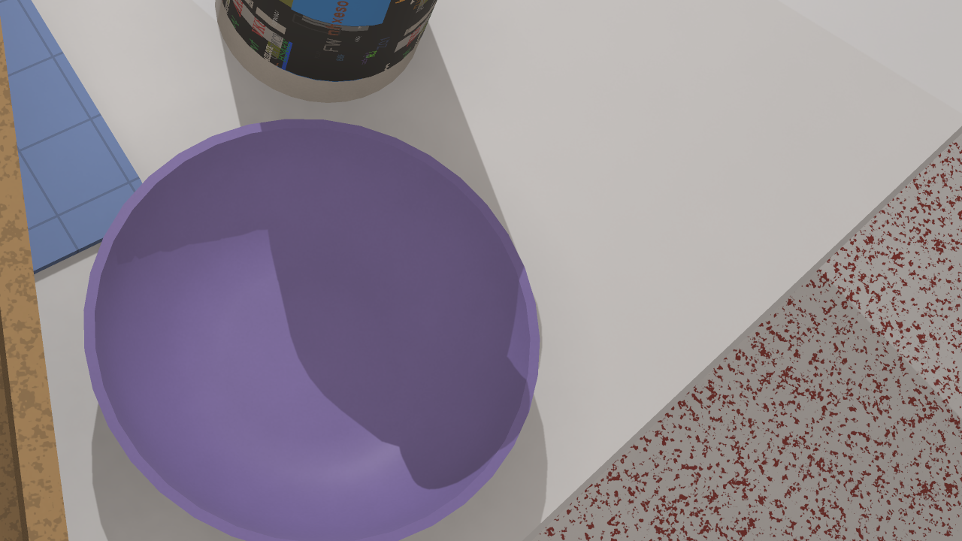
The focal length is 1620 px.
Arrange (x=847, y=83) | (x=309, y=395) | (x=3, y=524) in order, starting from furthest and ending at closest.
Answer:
(x=847, y=83)
(x=309, y=395)
(x=3, y=524)

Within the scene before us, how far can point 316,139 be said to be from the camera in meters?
0.49

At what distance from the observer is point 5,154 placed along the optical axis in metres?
0.31

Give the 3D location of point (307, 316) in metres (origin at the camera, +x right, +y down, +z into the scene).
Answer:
(-0.053, 0.014, 0.494)

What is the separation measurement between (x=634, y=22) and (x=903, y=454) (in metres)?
0.99

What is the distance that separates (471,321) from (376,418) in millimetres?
42

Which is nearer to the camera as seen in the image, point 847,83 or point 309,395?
point 309,395

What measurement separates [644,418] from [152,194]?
168 mm

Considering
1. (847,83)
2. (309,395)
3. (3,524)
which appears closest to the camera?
(3,524)

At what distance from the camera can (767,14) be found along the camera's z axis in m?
0.58

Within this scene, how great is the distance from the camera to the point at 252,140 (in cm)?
48.5

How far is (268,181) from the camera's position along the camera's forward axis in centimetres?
49.5

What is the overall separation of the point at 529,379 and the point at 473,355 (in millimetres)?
25

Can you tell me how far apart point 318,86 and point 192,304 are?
0.270ft

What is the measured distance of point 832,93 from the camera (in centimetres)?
57.5

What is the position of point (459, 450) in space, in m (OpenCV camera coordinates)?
(-0.006, 0.053, 0.477)

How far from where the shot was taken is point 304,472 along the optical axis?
47.5 cm

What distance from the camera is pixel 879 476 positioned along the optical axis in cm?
145.4

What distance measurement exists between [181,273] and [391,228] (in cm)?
6.6

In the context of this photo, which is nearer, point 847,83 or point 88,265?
point 88,265

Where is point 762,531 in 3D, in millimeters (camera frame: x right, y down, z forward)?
(245, 227, 1408)

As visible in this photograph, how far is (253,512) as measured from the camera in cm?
45.6
